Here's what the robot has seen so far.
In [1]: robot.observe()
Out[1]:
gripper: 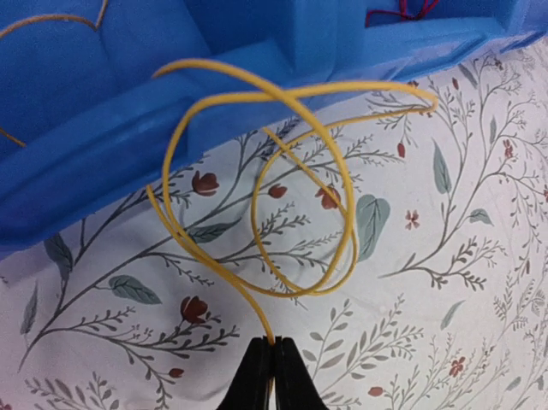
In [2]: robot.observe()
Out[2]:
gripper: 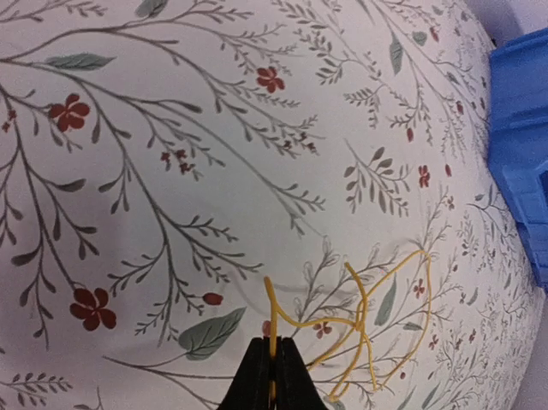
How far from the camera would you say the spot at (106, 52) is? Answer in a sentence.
From where the picture was taken, the spot at (106, 52) is about 4 inches away.

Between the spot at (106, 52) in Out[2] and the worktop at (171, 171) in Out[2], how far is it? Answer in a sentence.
Measured point to point, the worktop at (171, 171) in Out[2] and the spot at (106, 52) in Out[2] are 2 inches apart.

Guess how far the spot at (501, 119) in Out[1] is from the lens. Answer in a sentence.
The scene depth at the spot at (501, 119) in Out[1] is 7 inches.

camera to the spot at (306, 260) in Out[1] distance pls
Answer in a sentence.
The distance from the camera to the spot at (306, 260) in Out[1] comes out to 5 inches.

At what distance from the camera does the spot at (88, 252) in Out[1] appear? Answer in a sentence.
From where the picture was taken, the spot at (88, 252) in Out[1] is about 4 inches away.

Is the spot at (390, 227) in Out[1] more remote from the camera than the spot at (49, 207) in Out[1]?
yes

